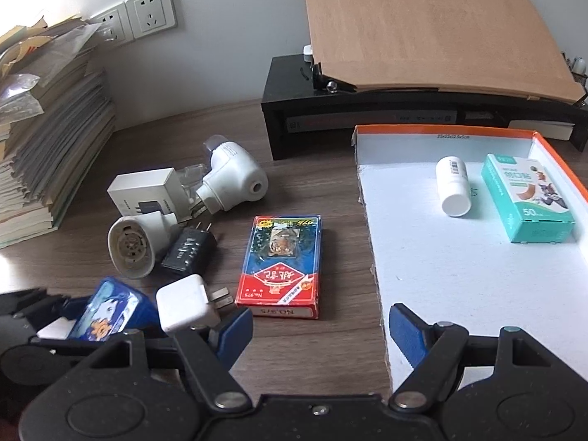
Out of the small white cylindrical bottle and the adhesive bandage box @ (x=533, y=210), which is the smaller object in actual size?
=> small white cylindrical bottle
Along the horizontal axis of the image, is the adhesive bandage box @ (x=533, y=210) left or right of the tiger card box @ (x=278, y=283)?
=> right
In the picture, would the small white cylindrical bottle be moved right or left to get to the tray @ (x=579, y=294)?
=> right
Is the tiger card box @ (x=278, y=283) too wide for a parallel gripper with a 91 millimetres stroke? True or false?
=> false
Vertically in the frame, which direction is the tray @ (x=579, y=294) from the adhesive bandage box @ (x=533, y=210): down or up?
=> down
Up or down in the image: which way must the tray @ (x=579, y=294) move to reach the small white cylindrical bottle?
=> up
